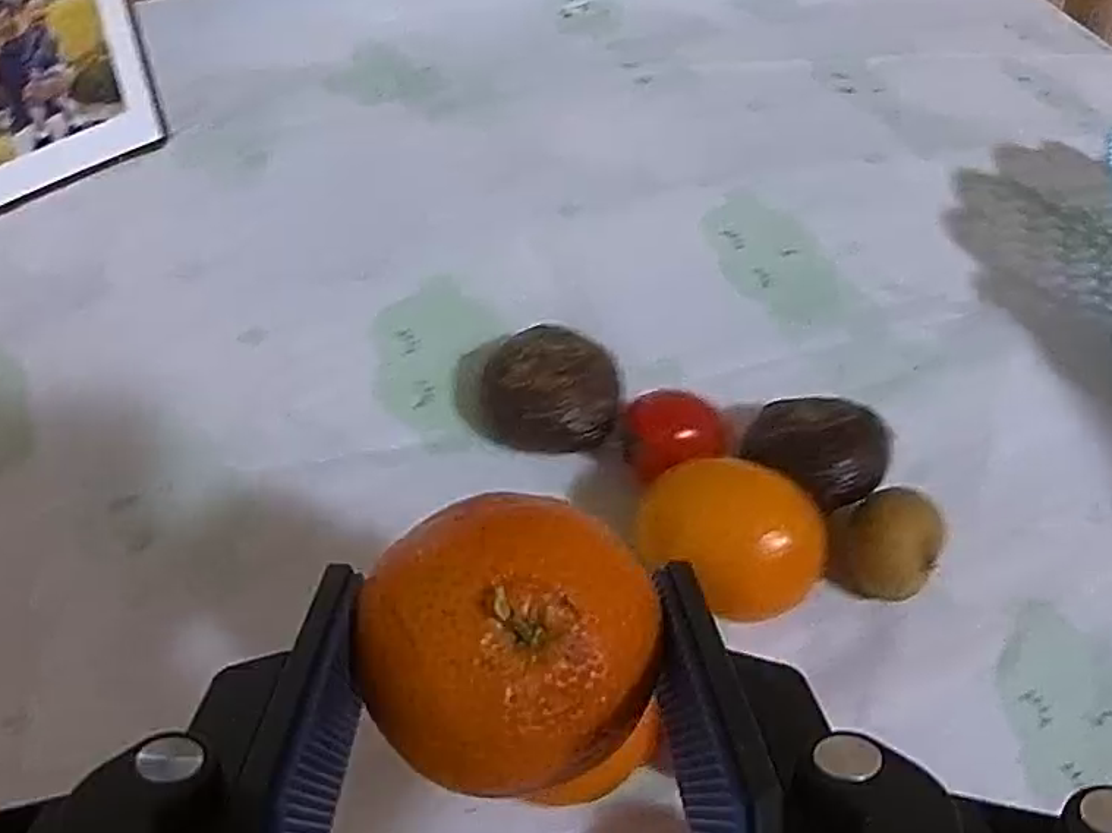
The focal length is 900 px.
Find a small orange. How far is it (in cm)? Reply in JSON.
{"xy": [740, 524], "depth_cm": 19.1}
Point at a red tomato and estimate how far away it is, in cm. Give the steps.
Pixel: (667, 425)
Edges: (622, 447), (717, 411)
Apparent size = sqrt((717 - 622)^2 + (447 - 411)^2) = 102 px
Real size ≈ 2.6 cm
Distance from the camera = focal length * real size / apparent size = 900 * 2.6 / 102 = 22.9 cm
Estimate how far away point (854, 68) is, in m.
0.425
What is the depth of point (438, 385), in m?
0.263
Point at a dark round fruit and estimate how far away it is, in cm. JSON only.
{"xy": [829, 444], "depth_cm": 21.5}
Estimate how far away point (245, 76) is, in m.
0.402
